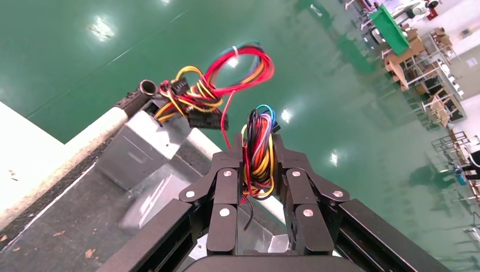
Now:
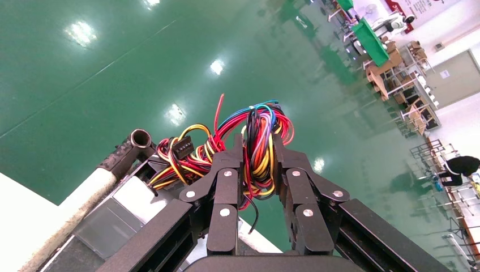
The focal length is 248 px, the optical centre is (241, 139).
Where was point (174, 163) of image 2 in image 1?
[173, 98]
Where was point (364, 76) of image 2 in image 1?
[382, 66]
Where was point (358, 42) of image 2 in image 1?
[376, 30]
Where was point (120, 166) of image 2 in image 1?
[131, 107]
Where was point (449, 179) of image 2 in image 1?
[474, 172]
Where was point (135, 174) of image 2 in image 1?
[143, 109]
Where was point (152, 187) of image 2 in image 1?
[157, 119]
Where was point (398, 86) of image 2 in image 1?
[419, 76]
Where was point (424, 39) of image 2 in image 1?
[450, 25]
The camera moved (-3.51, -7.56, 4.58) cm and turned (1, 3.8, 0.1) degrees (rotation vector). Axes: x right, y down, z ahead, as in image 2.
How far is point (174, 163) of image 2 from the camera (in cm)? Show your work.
Same point in image 1: (173, 98)
Lens distortion: small
Corrected for the turn = (173, 98) rotated by (-1, -3.8, -0.1) degrees = (155, 102)
Shift in y = 102 − 163 = -61 px
Pixels from centre = 102 − 139 = -37 px
Depth = (focal length × move down − pixels from centre × move ahead) ÷ shift = (248 × (-7.56) − (-37) × 4.58) ÷ (-61) = (-1874.88 − (-169.46)) ÷ (-61) = -1705.42 ÷ (-61) = 28.0 cm
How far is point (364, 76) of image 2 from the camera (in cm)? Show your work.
Same point in image 1: (382, 66)
Lens distortion: small
Corrected for the turn = (382, 66) rotated by (-1, -3.8, -0.1) degrees = (360, 73)
Shift in x = 360 − 364 = -4 px, too small to triangulate
Depth by eye ≈ 475.6 cm
